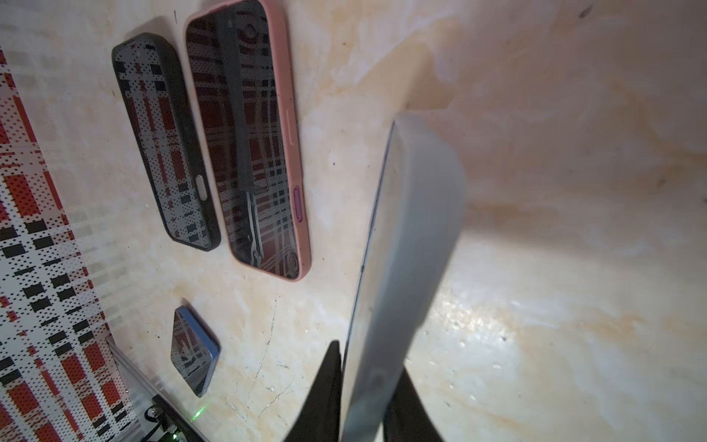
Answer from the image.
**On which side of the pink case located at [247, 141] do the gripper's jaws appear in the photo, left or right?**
right

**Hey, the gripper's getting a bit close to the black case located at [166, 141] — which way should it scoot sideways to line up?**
left

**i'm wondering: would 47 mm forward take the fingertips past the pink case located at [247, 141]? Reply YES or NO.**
NO

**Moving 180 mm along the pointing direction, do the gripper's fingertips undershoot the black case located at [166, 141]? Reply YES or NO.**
NO

